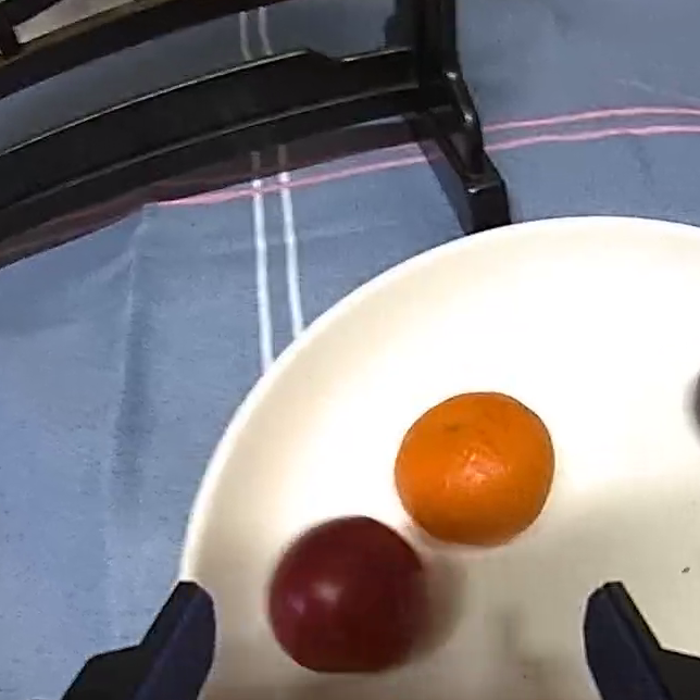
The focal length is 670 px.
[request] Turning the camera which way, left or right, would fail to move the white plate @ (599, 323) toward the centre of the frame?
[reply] left
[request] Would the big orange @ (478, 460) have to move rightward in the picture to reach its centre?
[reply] no
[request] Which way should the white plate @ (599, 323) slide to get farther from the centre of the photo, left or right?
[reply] right
